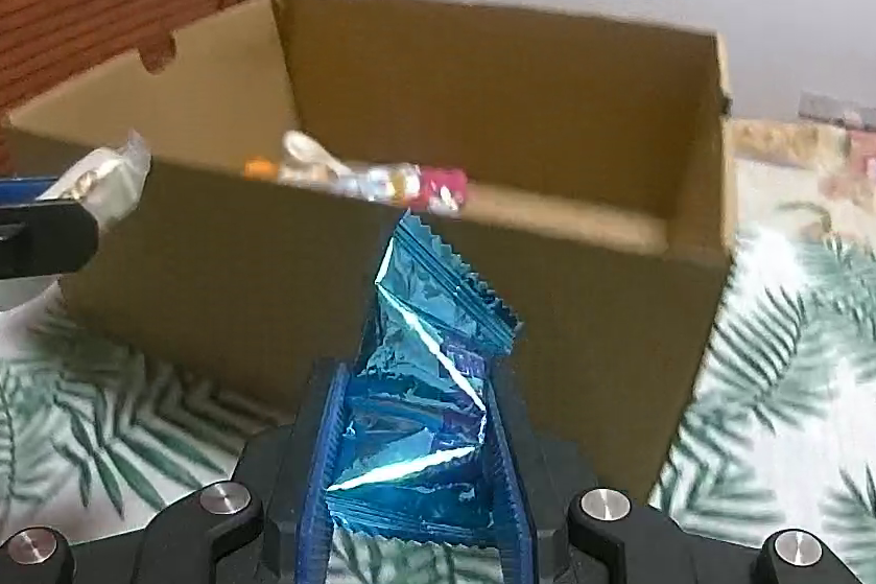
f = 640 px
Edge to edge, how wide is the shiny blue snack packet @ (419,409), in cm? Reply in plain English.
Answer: A grasp on the shiny blue snack packet @ (419,409) requires a jaw opening of about 2.5 centimeters.
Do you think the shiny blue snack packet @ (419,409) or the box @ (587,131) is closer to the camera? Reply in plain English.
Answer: In this photo, of the shiny blue snack packet @ (419,409) and the box @ (587,131), the one closer to the camera is the shiny blue snack packet.
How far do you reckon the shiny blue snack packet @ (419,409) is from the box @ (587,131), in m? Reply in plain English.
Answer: Measured in 3D, the distance from the shiny blue snack packet @ (419,409) to the box @ (587,131) is 0.315 meters.
